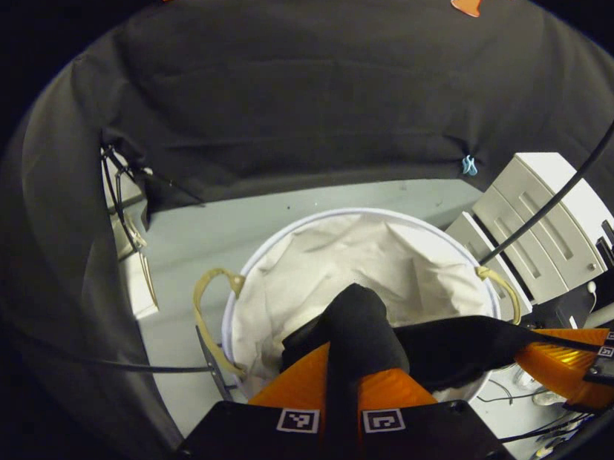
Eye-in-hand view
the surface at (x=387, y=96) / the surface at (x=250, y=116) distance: 17.4 inches
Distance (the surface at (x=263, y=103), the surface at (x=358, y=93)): 11.7 inches
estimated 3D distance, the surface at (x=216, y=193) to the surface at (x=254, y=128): 13.5 inches
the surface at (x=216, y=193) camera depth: 35.5 inches
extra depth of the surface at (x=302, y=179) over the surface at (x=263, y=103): 12.9 inches
